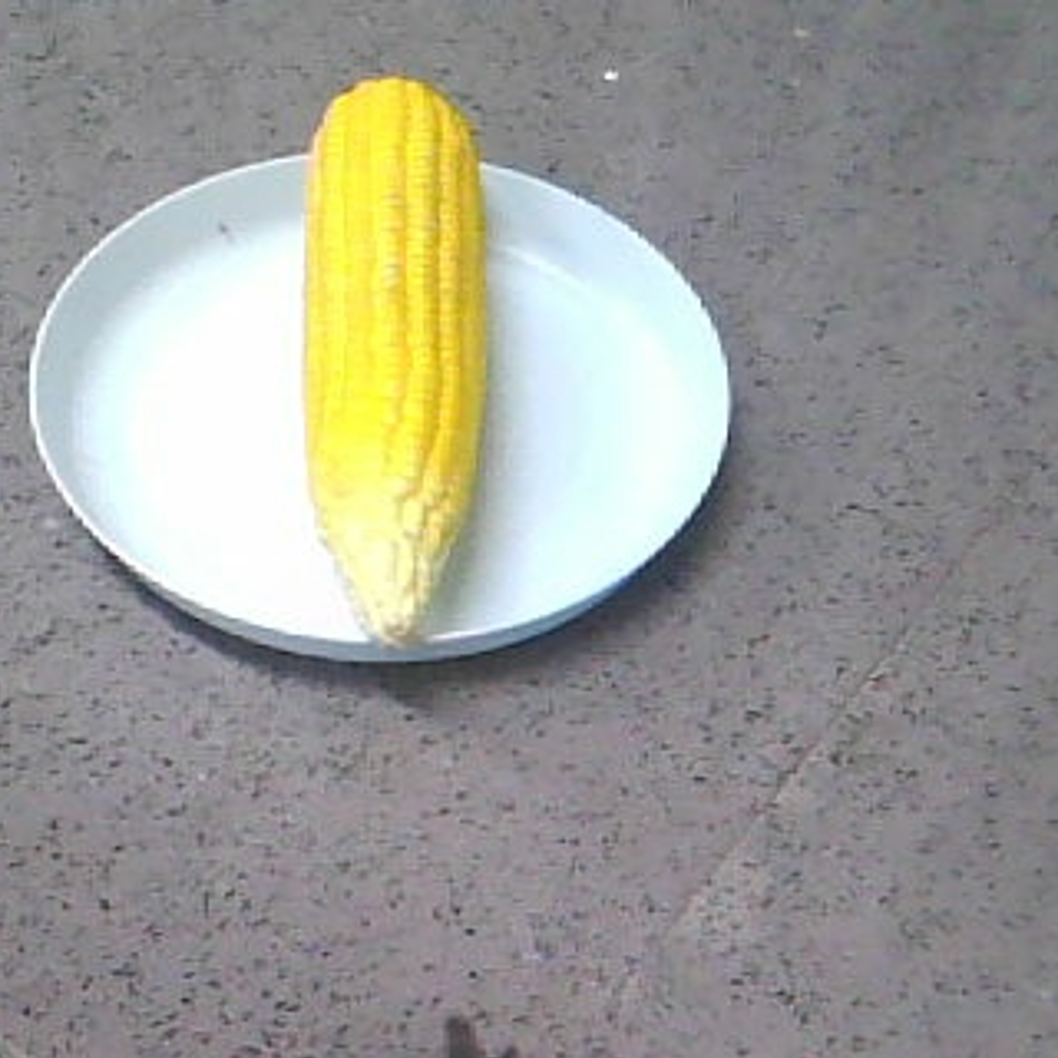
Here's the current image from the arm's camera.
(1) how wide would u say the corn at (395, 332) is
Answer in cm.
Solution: 4.5
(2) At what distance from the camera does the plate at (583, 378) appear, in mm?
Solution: 455
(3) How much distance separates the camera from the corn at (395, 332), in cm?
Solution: 39.6
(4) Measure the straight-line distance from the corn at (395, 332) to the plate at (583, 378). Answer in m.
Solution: 0.078
